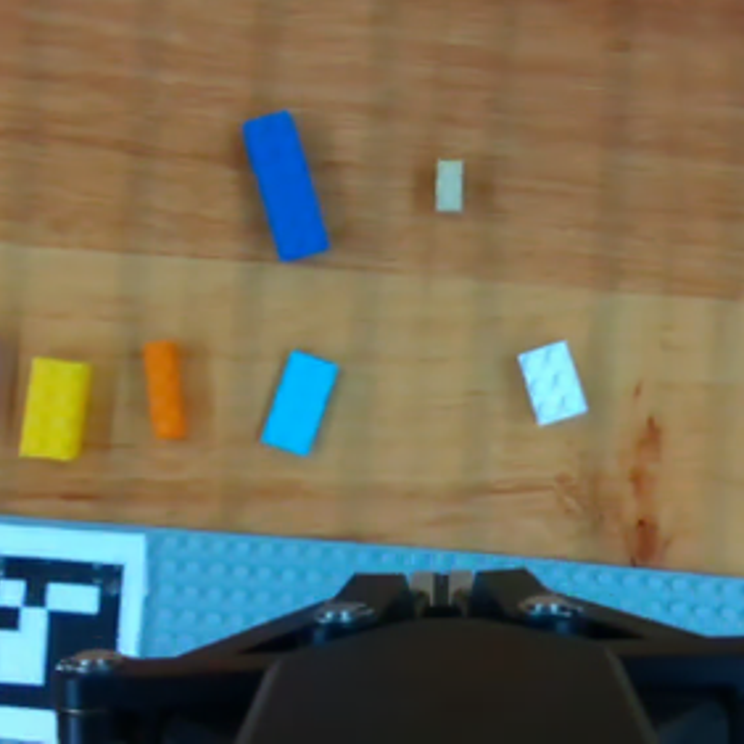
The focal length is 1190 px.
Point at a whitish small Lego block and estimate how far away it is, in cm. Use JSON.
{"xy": [550, 365], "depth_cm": 38.9}
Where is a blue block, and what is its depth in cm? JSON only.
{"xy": [267, 133], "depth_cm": 39.3}
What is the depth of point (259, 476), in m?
0.40
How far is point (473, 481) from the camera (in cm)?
39.8
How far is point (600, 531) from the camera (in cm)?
39.5
